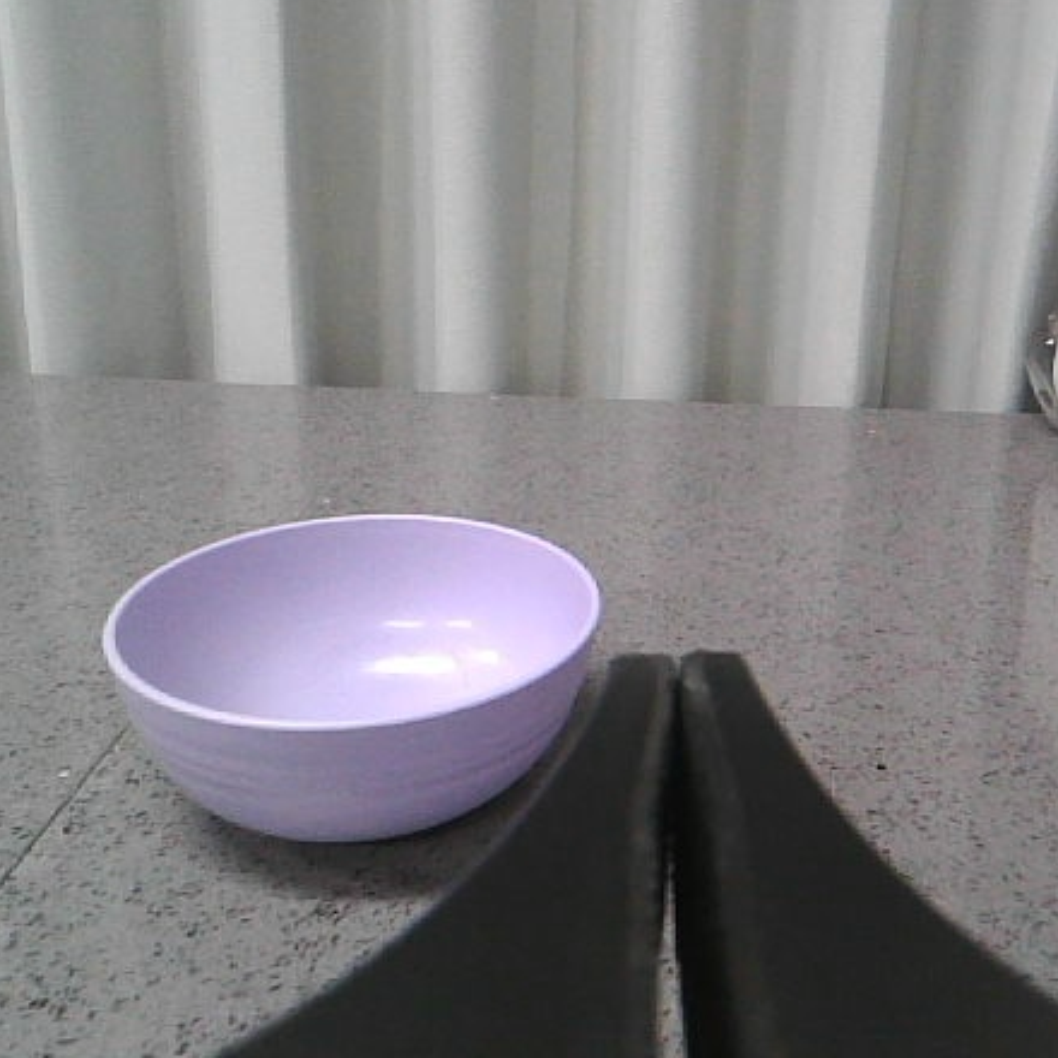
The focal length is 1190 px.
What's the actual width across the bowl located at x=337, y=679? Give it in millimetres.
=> Roughly 117 mm.
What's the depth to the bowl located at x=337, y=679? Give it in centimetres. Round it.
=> Roughly 39 cm.
